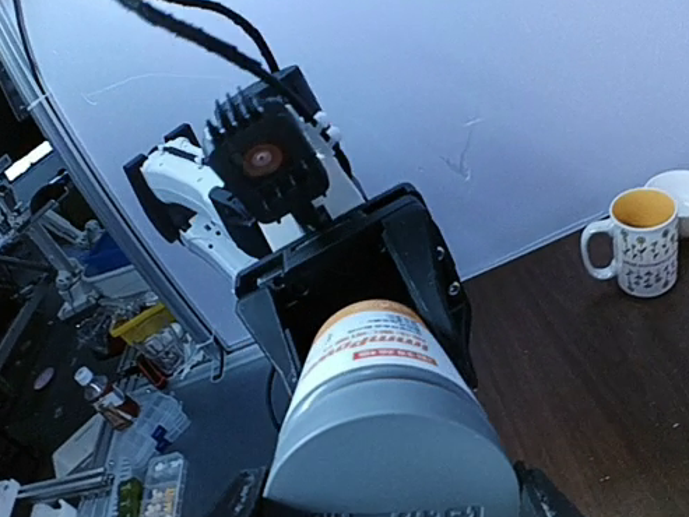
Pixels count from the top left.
Depth estimate for point (344, 24), please.
1) 56.0 cm 2) 20.1 cm 3) 33.5 cm 4) 93.4 cm
1
Camera distance of point (643, 295)?
1) 32.6 cm 2) 52.3 cm
2
How far apart, point to point, are point (344, 24) and point (649, 460)?
1) 603.4 cm 2) 132.5 cm 3) 62.1 cm 4) 282.7 cm
3
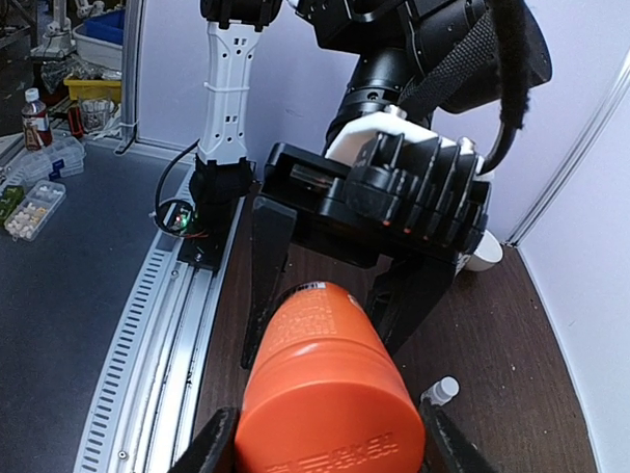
Depth estimate for point (253, 455), please.
1) 2.5 cm 2) 12.5 cm 3) 7.3 cm 4) 4.2 cm
3
Camera distance of point (612, 317)?
1) 52.4 cm 2) 11.9 cm 3) 25.0 cm 4) 110.2 cm
1
How far apart, point to point, are point (253, 455) and point (619, 358)?
1) 35.2 cm 2) 75.7 cm
2
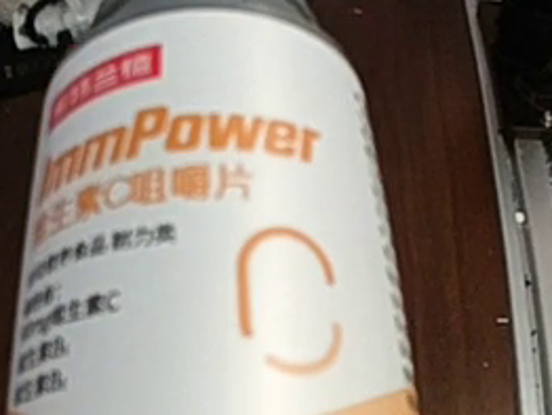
Depth estimate for point (241, 411), please.
1) 3.0 cm 2) 29.0 cm 3) 13.6 cm 4) 6.4 cm
4
Camera distance of point (454, 283)?
1) 21.2 cm 2) 41.6 cm
2
How far apart, point to point, are point (454, 283) and point (241, 411)?
1) 155.2 cm 2) 37.0 cm 3) 75.8 cm
2
